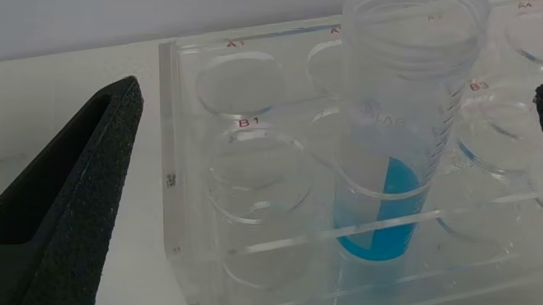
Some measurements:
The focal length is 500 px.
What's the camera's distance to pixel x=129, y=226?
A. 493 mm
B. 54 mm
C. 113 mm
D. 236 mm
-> D
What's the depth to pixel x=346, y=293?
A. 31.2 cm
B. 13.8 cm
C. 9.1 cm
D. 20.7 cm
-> D
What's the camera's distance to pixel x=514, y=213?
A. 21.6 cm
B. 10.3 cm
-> A
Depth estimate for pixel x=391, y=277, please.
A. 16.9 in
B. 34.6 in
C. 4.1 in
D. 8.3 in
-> D
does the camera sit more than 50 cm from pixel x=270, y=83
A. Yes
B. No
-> B
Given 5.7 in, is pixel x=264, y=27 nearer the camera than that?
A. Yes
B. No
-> B
